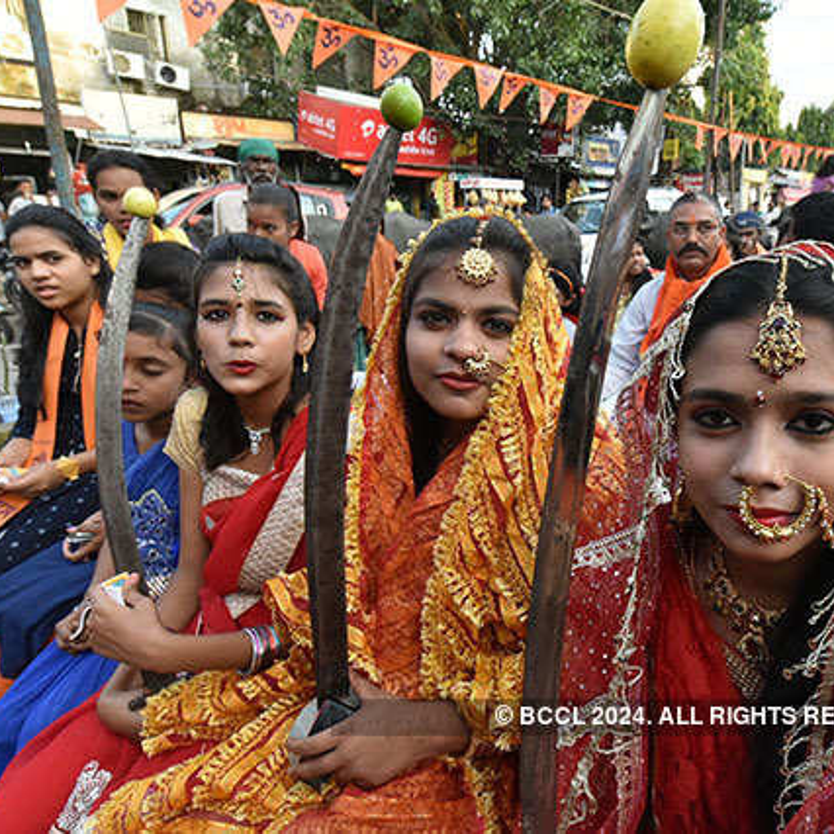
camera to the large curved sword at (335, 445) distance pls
68.2 centimeters
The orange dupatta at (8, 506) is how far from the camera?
155.4 centimeters
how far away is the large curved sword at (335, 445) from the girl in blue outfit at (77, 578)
95.5 centimeters
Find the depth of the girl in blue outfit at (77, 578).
136.9 centimeters
